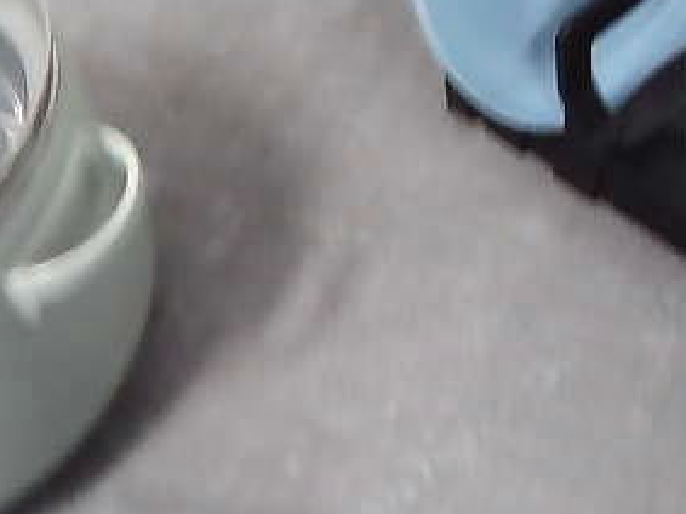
Which is the far one, pixel (175, 27) or pixel (272, 473)? pixel (175, 27)
How long would a straight line from pixel (175, 27) to pixel (447, 260) be? Measure in centimetres. 23.5 cm
Quick sanity check: pixel (515, 377) more than 21 cm out from the camera? yes
